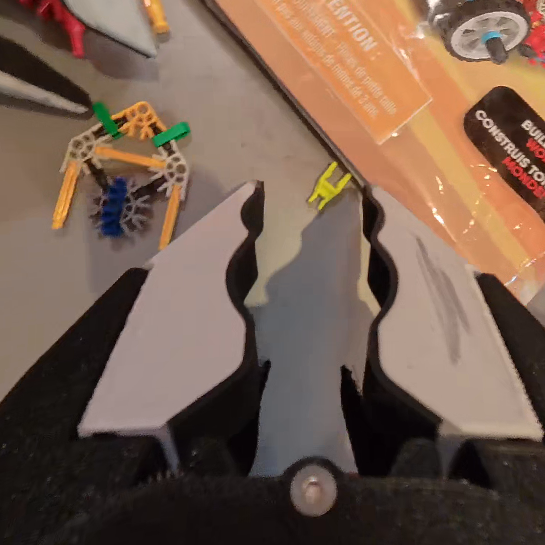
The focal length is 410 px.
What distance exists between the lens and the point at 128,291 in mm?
93

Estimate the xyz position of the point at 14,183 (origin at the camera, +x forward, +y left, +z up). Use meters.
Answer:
(0.160, 0.095, 0.035)

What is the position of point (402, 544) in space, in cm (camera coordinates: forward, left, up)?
(4.9, -1.5, -3.1)

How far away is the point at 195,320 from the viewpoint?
84mm

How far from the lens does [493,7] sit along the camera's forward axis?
0.512ft

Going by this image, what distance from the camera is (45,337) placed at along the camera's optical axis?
6.49 inches

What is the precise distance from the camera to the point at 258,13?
0.479 ft

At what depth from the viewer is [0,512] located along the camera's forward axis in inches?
2.38

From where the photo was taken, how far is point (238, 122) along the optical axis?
161 mm

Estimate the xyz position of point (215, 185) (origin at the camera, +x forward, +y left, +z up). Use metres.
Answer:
(0.163, 0.022, 0.036)

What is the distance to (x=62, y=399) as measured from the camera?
0.073 m

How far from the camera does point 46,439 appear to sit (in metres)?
0.068
